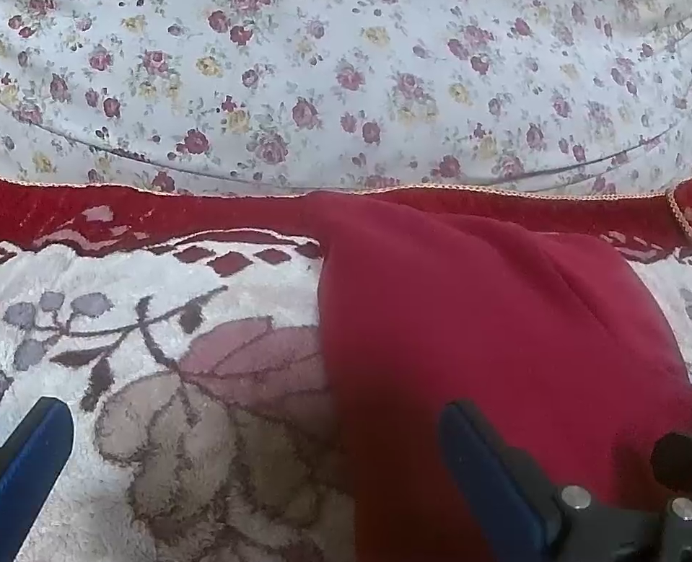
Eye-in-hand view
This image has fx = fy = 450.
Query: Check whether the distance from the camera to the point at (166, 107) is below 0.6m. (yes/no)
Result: yes
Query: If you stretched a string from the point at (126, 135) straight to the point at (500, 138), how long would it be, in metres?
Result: 0.390m
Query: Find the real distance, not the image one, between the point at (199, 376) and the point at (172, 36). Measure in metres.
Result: 0.356m
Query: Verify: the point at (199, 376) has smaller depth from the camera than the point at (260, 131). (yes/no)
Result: yes
